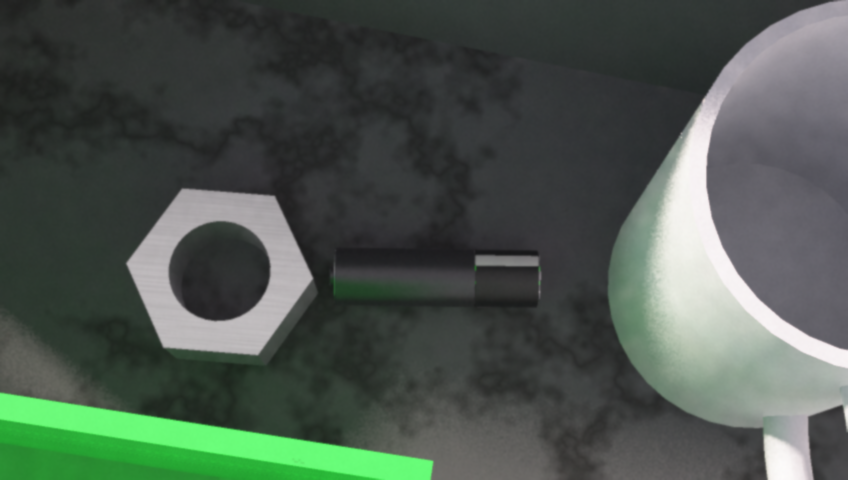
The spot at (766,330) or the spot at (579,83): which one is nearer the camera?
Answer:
The spot at (766,330)
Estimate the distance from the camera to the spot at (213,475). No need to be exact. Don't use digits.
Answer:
Thirty-five centimetres
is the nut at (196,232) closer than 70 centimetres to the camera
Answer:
Yes
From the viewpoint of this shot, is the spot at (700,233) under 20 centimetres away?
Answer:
No
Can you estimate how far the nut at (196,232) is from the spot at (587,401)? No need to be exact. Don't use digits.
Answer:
Ten centimetres
